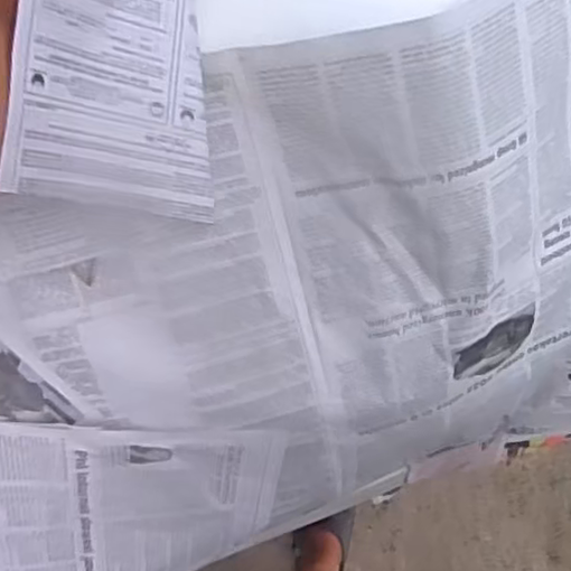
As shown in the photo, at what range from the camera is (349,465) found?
0.668 metres

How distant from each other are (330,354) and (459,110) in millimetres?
209

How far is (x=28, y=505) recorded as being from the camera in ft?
2.004

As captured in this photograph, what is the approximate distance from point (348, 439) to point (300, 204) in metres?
0.209

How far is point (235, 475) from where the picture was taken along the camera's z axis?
63.3 cm

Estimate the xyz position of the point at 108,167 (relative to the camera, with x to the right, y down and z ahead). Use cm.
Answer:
(-11.1, -7.2, 50.9)

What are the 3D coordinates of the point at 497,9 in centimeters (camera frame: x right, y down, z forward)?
(14.0, -17.5, 49.7)

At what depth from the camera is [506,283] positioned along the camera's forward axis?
1.955ft

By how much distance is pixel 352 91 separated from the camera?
511 mm

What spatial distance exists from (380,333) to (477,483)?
0.827 metres

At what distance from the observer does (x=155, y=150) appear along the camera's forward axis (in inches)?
20.46

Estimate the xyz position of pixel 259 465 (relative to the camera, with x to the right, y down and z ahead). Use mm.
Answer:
(-23, 160, 633)

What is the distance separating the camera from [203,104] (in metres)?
0.534

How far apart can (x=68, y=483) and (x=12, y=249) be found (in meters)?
0.197

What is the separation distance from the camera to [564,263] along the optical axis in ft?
2.042

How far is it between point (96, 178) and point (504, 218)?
0.293 meters

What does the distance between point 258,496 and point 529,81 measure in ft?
1.359

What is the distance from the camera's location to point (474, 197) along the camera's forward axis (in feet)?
1.768
